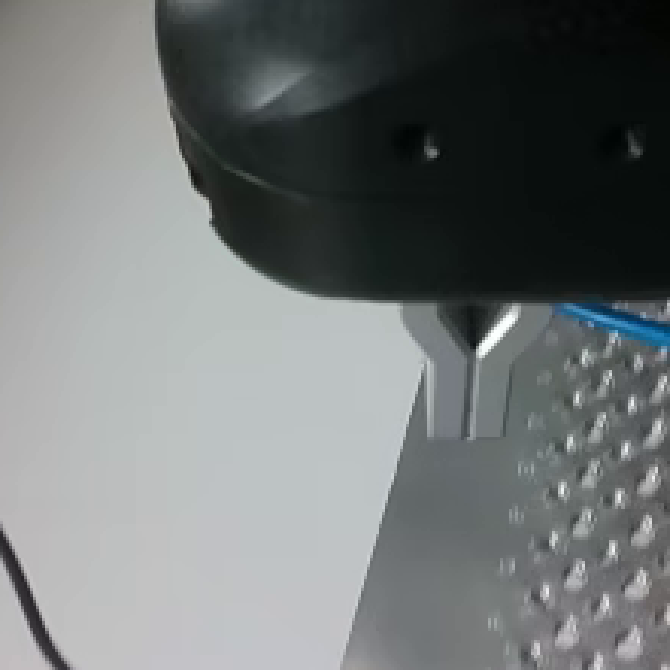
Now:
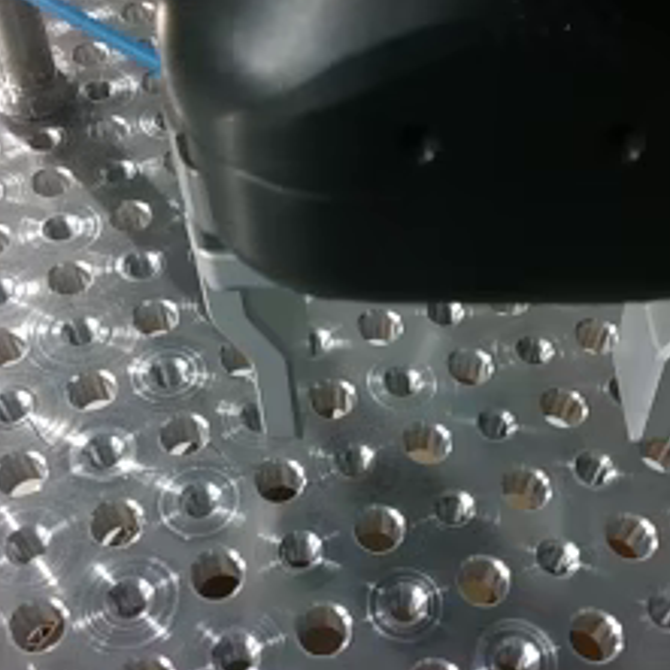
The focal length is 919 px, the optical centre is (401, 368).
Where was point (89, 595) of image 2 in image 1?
out of view
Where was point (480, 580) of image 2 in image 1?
out of view
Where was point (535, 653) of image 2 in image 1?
out of view
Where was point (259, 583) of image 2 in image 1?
out of view
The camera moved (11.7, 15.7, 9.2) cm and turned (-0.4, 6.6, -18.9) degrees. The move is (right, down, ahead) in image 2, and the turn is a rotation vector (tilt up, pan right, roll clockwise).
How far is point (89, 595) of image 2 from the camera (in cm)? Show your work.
In image 1: out of view, so can't triangulate
Estimated depth ≈ 15.1 cm
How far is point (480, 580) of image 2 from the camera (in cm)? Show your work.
In image 1: out of view, so can't triangulate
Estimated depth ≈ 15.9 cm
